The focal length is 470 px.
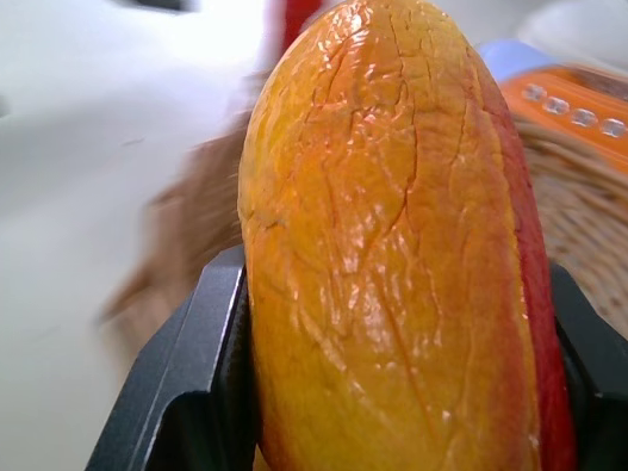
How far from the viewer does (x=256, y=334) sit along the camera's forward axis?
66mm

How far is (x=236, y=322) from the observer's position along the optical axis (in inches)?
2.57

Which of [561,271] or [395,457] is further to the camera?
[561,271]

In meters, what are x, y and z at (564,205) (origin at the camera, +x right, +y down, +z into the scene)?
(0.113, -0.013, 0.209)

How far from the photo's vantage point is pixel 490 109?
6.8 centimetres

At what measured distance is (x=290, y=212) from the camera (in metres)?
0.065

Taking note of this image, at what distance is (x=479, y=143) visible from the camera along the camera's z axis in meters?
0.063

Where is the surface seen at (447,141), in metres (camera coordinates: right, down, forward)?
(0.018, -0.013, 0.063)

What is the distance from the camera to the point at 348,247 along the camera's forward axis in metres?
0.059

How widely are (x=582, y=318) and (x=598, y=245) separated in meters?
0.162

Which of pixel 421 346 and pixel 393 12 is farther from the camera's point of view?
pixel 393 12

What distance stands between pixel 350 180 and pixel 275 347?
0.079ft

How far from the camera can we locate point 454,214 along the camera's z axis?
0.192ft

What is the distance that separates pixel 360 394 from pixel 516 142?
0.043 m

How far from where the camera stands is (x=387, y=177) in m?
0.060

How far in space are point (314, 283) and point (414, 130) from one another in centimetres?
2.5

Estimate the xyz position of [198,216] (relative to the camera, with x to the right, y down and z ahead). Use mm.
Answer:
(-35, -6, 143)

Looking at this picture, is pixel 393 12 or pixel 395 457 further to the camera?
pixel 393 12

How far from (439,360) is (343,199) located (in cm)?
2.3

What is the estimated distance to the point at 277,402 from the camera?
6.3cm

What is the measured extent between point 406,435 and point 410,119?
0.132 feet
